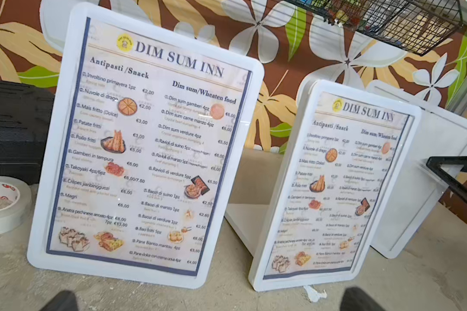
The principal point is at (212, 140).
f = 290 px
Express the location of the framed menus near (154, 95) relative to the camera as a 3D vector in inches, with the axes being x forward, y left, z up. [10.0, 2.0, 1.4]
